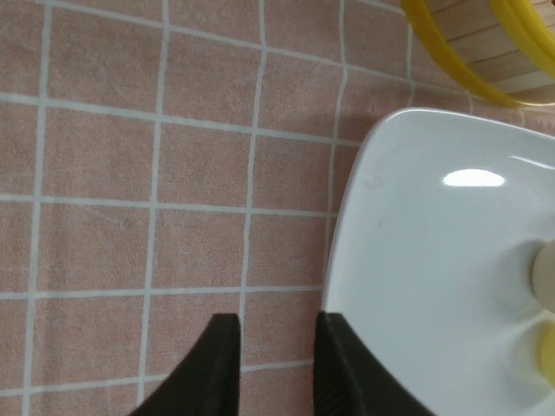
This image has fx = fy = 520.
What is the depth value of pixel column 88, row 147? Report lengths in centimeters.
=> 22.0 cm or so.
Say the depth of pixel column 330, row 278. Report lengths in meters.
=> Approximately 0.257 m.
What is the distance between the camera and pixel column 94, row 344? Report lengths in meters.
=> That's 0.224 m.
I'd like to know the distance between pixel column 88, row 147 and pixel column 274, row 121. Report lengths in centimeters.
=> Roughly 9.1 cm.
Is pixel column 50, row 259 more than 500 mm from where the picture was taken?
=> No.
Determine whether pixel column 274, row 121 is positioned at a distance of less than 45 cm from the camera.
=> Yes.
